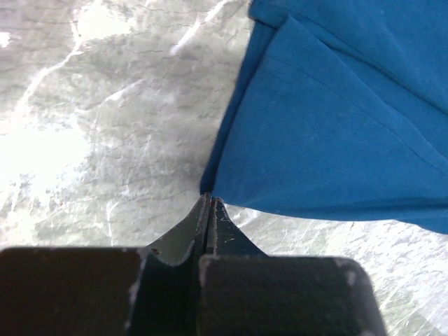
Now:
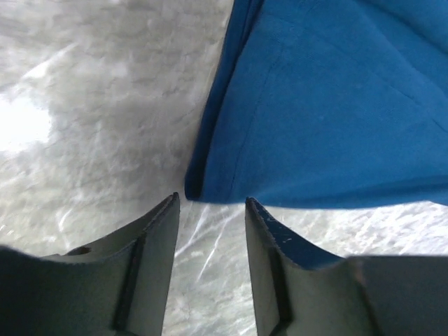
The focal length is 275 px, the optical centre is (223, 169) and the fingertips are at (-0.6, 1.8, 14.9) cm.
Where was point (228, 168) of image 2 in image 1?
[235, 174]
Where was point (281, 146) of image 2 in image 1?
[279, 158]
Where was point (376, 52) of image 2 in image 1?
[353, 89]
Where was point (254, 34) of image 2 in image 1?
[259, 71]
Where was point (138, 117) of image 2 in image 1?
[178, 134]
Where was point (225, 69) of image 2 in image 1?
[237, 96]
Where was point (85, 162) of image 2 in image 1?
[135, 165]
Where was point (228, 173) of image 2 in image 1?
[235, 178]
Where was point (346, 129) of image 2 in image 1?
[333, 148]
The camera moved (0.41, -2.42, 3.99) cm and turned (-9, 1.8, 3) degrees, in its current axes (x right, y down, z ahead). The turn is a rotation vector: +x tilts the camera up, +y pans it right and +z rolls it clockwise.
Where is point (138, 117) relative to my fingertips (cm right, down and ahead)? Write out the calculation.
Same point in image 1: (178, 134)
Lens distortion: small
Corrected for the turn = (178, 134) rotated by (9, -1.8, -3) degrees = (164, 91)
Disparity in x = 164 - 138 = 26 px
Pixels from centre = 164 - 223 = -59 px
Depth = (focal length · move right - pixels from centre · move ahead) / disparity = (275 · 0.41 - (-59) · 3.99) / 26 = (112.75 - (-235.41)) / 26 = 348.16 / 26 = 13.4 cm
Right of the camera = (x - centre x) · depth / focal length = (138 - 223) · 13.4 / 275 = -4.1 cm
Down from the camera = (y - centre y) · depth / focal length = (117 - 169) · 13.4 / 275 = -2.5 cm
From the fingertips = (right, down, depth) - fingertips = (-4.1, -2.5, 13.4) - (-0.6, 1.8, 14.9) = (-3.5, -4.3, -1.5) cm
Is that point where the fingertips would close? no
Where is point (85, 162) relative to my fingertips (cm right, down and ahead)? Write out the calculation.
Same point in image 1: (135, 165)
Lens distortion: small
Corrected for the turn = (135, 165) rotated by (9, -1.8, -3) degrees = (123, 126)
Disparity in x = 123 - 85 = 38 px
Pixels from centre = 123 - 223 = -100 px
Depth = (focal length · move right - pixels from centre · move ahead) / disparity = (275 · 0.41 - (-100) · 3.99) / 38 = (112.75 - (-399)) / 38 = 511.75 / 38 = 13.5 cm
Right of the camera = (x - centre x) · depth / focal length = (85 - 223) · 13.5 / 275 = -6.8 cm
Down from the camera = (y - centre y) · depth / focal length = (162 - 169) · 13.5 / 275 = -0.3 cm
From the fingertips = (right, down, depth) - fingertips = (-6.8, -0.3, 13.5) - (-0.6, 1.8, 14.9) = (-6.2, -2.1, -1.4) cm
Is that point where the fingertips would close? no
